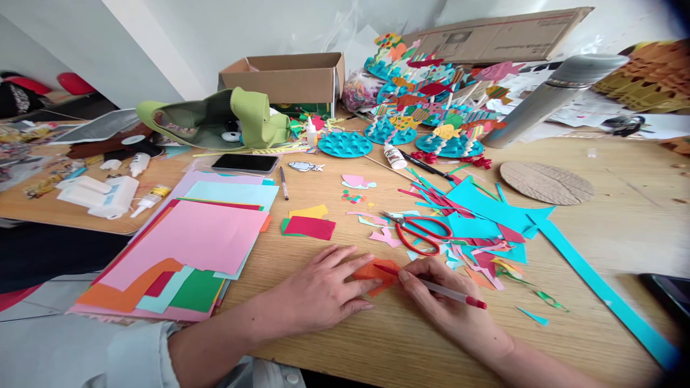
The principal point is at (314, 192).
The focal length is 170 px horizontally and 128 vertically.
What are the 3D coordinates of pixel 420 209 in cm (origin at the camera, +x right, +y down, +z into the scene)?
(20.2, 4.2, 32.2)

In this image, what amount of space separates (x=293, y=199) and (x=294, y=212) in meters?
0.04

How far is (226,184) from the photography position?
1.298 ft

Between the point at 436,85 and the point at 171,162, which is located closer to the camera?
the point at 436,85

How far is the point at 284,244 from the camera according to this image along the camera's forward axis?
11.75 inches

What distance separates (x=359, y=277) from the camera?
0.831 ft

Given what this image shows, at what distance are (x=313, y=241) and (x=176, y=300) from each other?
0.742ft

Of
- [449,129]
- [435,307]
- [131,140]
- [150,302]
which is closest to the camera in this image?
[435,307]

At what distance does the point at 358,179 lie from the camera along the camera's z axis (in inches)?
15.15

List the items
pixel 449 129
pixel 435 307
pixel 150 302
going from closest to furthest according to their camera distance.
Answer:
pixel 435 307
pixel 150 302
pixel 449 129

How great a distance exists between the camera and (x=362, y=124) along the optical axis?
1.822ft

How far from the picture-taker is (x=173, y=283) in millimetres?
263

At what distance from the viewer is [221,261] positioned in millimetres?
276

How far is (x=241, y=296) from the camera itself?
251mm

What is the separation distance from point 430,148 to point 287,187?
14.87 inches

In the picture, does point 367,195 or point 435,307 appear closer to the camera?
point 435,307

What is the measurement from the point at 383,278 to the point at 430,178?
11.37 inches

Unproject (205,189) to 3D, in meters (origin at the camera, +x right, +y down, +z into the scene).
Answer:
(-0.254, -0.010, 0.390)

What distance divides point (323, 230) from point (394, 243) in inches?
4.82

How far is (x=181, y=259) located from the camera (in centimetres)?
28.6

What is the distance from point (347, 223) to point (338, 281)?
0.13 m

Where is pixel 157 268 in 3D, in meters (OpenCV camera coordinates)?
(-0.261, 0.165, 0.280)

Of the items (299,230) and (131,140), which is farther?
(131,140)
